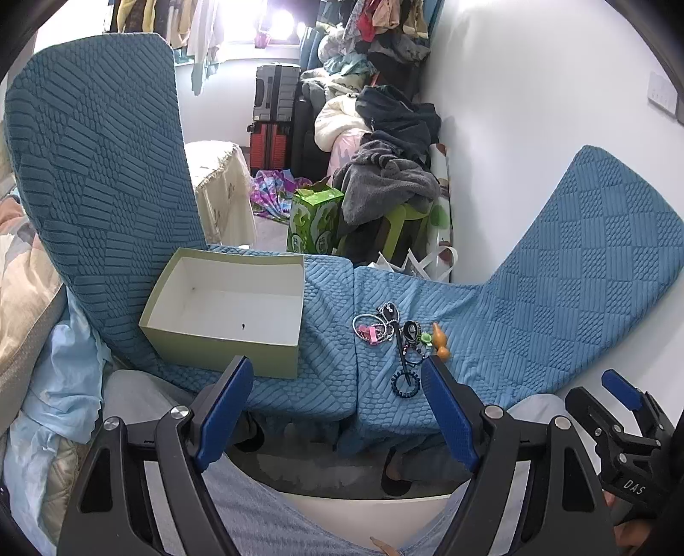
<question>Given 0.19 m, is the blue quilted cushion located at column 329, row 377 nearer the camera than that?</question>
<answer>no</answer>
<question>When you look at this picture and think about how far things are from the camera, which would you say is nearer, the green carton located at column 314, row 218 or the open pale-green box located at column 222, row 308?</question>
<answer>the open pale-green box</answer>
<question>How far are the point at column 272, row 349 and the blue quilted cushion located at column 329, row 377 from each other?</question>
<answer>0.133 m</answer>
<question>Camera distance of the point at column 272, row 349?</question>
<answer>0.331 m</answer>
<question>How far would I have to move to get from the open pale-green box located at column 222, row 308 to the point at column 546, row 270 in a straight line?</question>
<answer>0.683 m</answer>
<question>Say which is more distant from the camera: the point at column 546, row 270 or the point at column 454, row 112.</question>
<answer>the point at column 454, row 112</answer>
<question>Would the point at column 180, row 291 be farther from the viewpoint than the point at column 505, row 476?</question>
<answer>yes</answer>
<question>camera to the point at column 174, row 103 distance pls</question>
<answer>0.323 m</answer>
